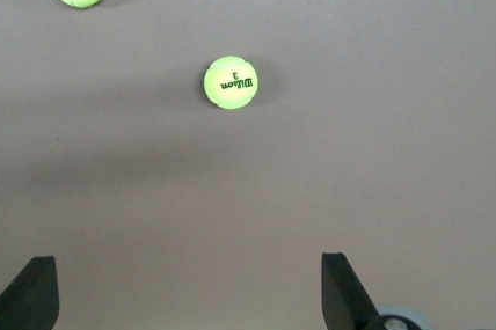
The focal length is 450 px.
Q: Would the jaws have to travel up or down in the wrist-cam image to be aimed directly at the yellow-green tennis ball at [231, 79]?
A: up
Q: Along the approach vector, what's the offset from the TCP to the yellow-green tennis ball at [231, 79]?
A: 39.4 centimetres
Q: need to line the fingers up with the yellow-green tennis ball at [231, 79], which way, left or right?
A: right
